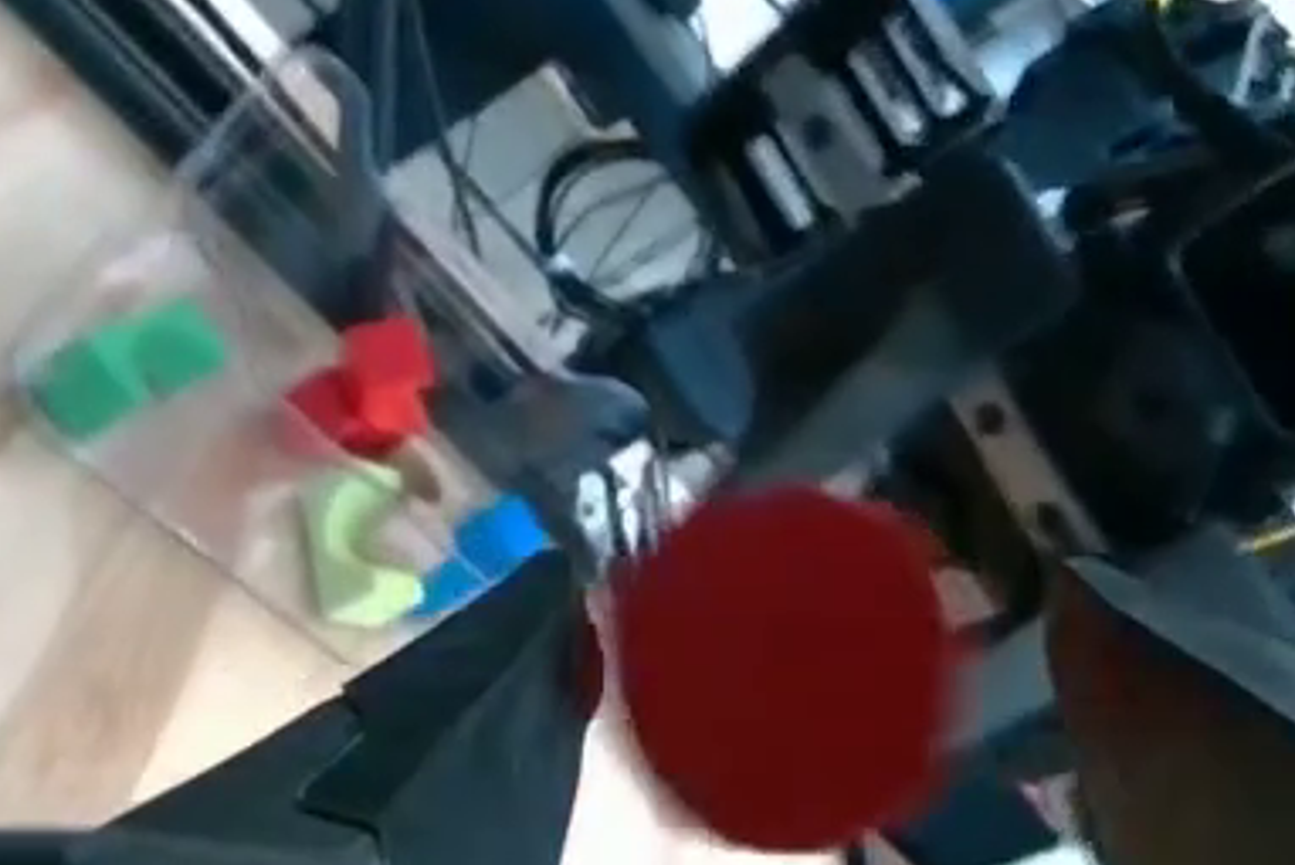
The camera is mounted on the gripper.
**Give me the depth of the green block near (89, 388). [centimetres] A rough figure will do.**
About 37 cm.

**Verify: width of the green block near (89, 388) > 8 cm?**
no

